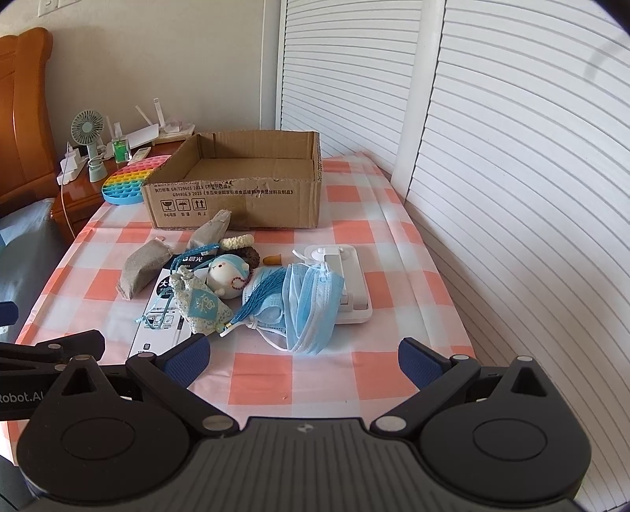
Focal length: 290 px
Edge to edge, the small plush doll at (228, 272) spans 4.2 cm.
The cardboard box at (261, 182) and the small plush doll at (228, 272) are 13.4 cm apart.
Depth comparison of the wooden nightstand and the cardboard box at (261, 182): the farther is the wooden nightstand.
